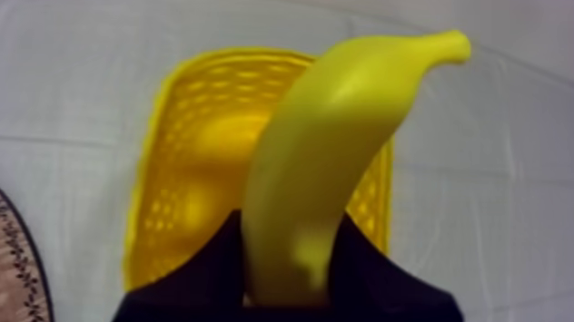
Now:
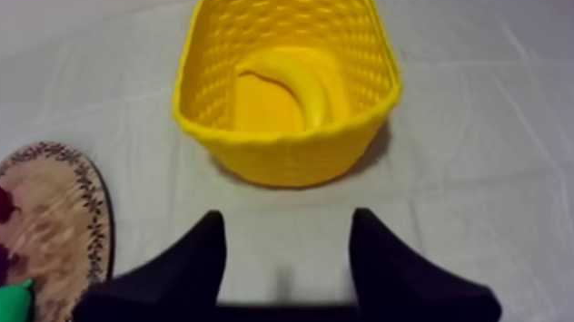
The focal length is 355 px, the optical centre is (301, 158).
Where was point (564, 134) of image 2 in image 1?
[512, 275]
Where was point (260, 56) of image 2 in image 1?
[229, 123]
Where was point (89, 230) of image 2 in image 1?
[26, 307]
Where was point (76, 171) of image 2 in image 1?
[5, 230]
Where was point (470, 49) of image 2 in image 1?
[464, 158]
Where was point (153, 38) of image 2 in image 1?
[100, 39]
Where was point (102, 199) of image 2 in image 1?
[36, 276]
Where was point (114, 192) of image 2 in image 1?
[49, 266]
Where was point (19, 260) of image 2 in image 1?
out of view
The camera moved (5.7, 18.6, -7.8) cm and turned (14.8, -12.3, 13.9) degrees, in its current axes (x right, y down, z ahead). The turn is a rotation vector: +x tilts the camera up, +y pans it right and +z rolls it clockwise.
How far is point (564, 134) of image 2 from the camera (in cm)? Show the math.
Match in image 1: (512, 275)
Lens distortion: too large to triangulate
Estimated depth: about 34.8 cm
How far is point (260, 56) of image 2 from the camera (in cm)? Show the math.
Match in image 1: (229, 123)
Lens distortion: small
With the camera's turn undone = (229, 123) rotated by (-14.8, 12.3, -13.9) degrees = (310, 224)
Disparity in y = 224 - 56 = 168 px
Pixels from centre = 224 - 158 = 66 px
Depth = (focal length * move down - pixels from centre * move ahead) / disparity = (355 * 18.6 - 66 * (-7.8)) / 168 = (6603 - (-514.8)) / 168 = 7117.8 / 168 = 42.4 cm
